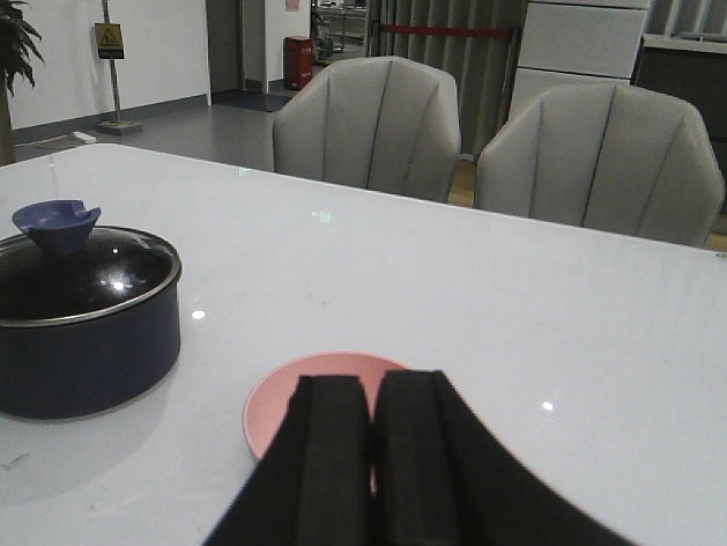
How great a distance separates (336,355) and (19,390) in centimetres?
23.0

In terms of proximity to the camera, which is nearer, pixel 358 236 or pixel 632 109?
pixel 358 236

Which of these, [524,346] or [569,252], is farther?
[569,252]

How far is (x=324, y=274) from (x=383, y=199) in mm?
306

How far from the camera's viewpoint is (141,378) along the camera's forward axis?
0.451m

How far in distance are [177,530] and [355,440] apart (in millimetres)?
316

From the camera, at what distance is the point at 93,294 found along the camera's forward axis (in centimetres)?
42.1

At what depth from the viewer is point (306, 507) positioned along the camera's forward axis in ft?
0.245

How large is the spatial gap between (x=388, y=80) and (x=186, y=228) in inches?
30.88

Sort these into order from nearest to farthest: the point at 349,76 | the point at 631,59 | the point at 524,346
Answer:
the point at 524,346, the point at 349,76, the point at 631,59

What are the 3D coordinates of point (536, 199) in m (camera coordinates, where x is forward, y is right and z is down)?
(1.241, 0.377, -0.160)

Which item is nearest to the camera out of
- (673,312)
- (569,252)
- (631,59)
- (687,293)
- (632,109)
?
(673,312)

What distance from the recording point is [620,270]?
2.455 feet

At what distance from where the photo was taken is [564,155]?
121.0 cm

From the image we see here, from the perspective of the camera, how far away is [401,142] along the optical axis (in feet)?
4.426

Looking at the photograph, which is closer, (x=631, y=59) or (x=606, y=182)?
(x=606, y=182)

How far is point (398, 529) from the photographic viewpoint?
0.238ft

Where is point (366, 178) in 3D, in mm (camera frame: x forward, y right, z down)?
(1427, 9, -237)

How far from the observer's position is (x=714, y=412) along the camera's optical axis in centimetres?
49.3

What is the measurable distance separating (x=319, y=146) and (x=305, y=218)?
59.7cm

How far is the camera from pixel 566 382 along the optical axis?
0.518 metres

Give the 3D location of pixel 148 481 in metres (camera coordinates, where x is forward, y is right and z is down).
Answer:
(0.386, -0.144, 0.139)

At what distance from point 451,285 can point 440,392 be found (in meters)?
0.581
